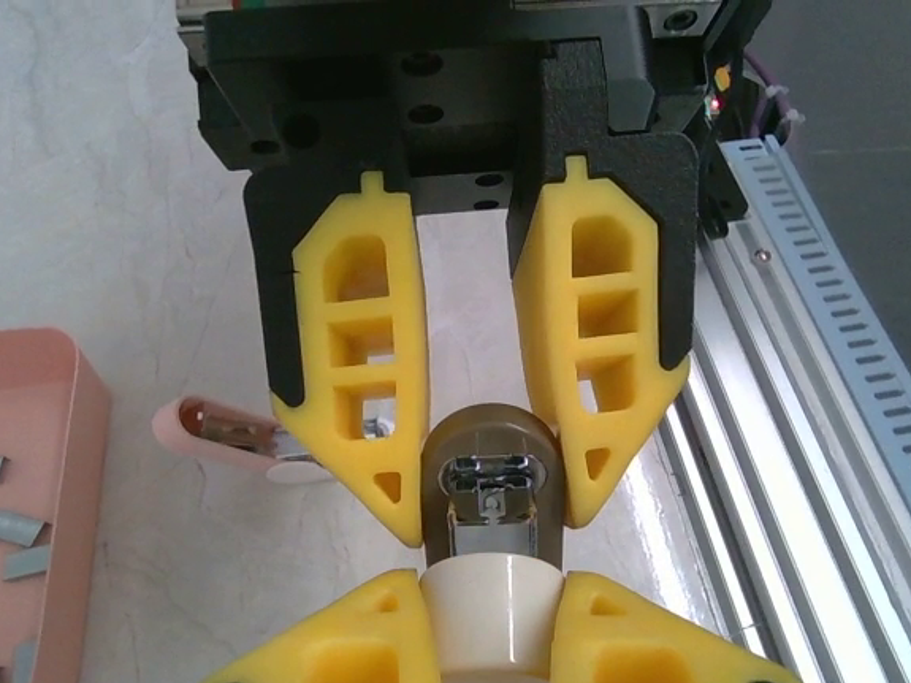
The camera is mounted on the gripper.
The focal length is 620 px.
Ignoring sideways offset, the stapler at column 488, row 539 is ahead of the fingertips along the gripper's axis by 8 millimeters.
